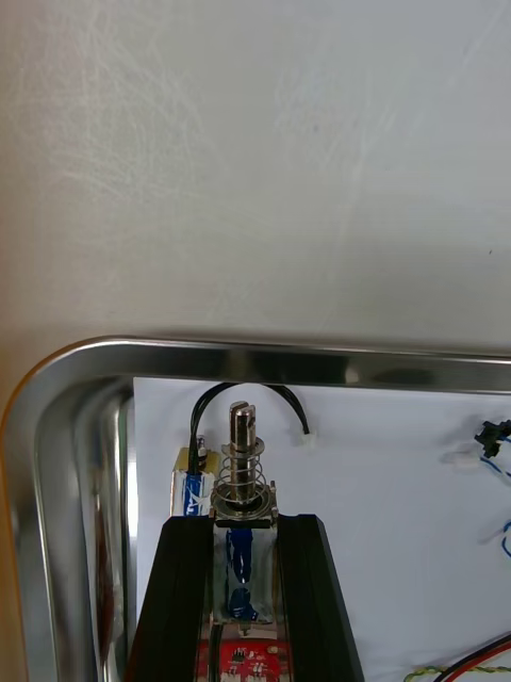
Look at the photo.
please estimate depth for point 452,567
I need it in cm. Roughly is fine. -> 18
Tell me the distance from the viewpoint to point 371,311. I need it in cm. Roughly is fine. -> 15
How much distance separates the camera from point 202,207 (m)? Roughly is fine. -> 0.13
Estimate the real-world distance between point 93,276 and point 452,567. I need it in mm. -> 189
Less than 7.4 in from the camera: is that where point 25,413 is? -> Yep
